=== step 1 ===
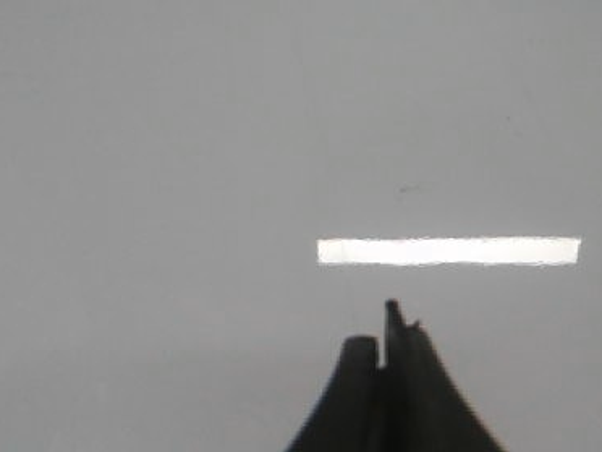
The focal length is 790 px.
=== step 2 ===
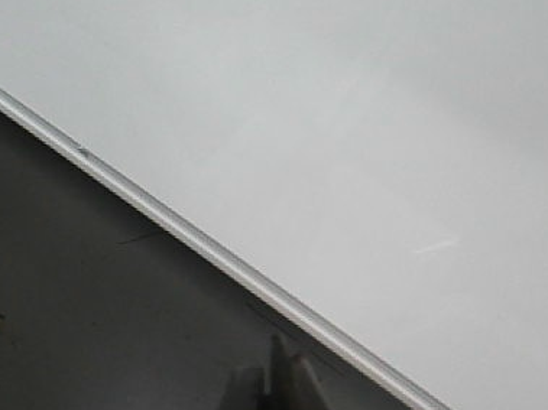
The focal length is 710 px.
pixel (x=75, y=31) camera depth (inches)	19
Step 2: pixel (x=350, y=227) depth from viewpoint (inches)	17
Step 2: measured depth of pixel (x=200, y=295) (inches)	46
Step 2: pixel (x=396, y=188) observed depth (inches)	16
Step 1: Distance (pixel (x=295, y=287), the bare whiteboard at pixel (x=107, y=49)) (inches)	5
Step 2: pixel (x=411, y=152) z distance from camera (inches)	15
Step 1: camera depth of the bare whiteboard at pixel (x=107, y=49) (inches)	14
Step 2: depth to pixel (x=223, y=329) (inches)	45
